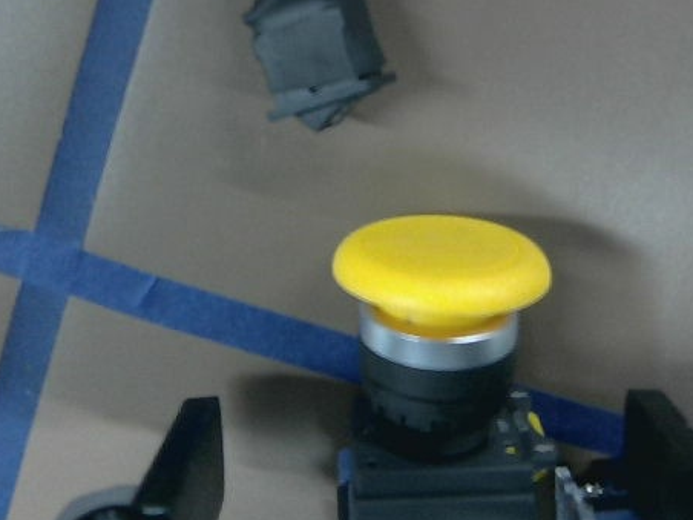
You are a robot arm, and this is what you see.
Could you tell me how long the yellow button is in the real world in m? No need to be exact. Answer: About 0.04 meters.
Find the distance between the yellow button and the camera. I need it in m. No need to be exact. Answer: About 0.12 meters.
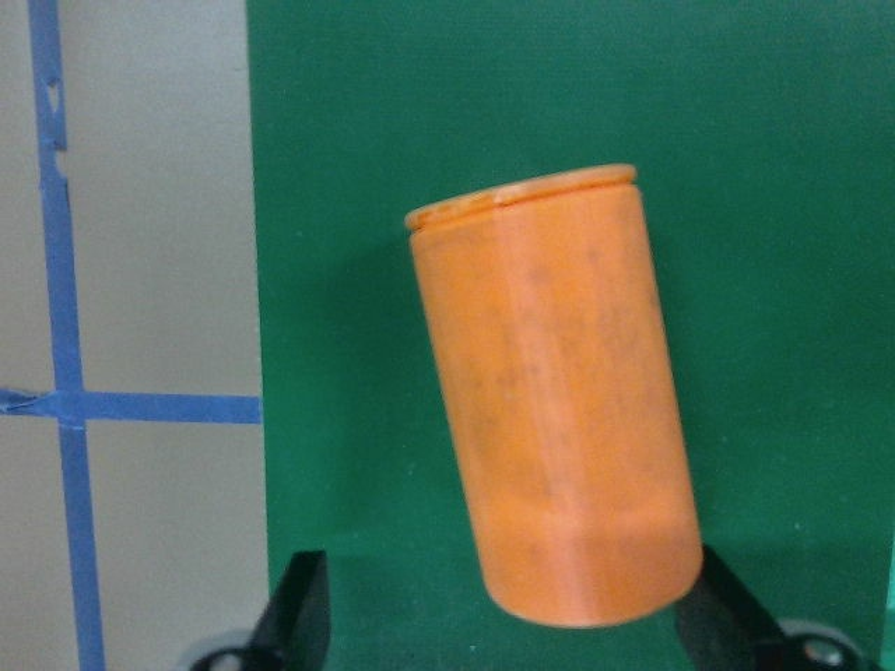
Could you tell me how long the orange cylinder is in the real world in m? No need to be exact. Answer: About 0.08 meters.
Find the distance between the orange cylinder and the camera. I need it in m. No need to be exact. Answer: About 0.11 meters.
